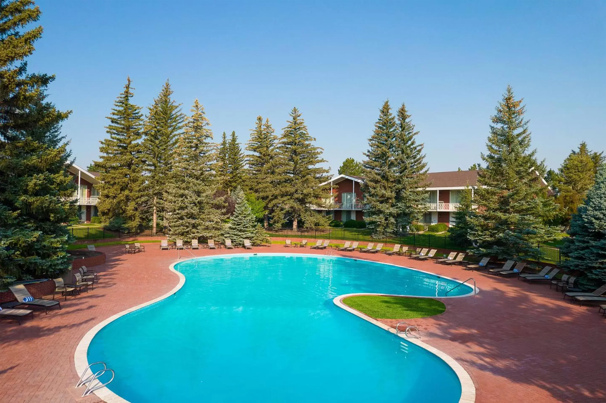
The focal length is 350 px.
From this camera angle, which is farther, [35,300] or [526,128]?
[526,128]

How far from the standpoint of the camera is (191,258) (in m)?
24.8

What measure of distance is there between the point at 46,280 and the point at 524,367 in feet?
53.4

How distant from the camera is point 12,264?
12.8 m

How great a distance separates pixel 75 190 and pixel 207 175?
1592cm

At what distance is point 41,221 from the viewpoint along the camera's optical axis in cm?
1495

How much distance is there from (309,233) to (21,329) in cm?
3030

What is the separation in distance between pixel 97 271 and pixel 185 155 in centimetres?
1527

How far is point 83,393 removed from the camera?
6.88 meters

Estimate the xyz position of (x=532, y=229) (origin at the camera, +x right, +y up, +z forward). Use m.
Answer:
(13.81, -1.68, 21.25)

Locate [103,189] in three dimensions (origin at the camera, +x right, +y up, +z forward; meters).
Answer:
(-19.16, 1.14, 33.91)

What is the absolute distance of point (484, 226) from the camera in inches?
904

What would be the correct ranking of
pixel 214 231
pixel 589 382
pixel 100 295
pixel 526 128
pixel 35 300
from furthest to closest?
pixel 214 231, pixel 526 128, pixel 100 295, pixel 35 300, pixel 589 382

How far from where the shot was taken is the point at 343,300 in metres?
14.8

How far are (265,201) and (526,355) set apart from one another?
114 feet

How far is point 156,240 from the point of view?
32.6 meters

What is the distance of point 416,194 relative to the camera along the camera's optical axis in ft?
119

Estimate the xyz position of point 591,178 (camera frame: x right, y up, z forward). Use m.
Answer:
(36.32, 2.90, 44.38)

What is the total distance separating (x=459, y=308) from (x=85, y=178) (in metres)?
47.2

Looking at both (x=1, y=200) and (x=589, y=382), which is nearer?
(x=589, y=382)

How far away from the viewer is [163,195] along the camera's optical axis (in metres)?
33.8

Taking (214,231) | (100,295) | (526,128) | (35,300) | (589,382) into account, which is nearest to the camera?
(589,382)

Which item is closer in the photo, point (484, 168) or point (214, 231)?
point (484, 168)
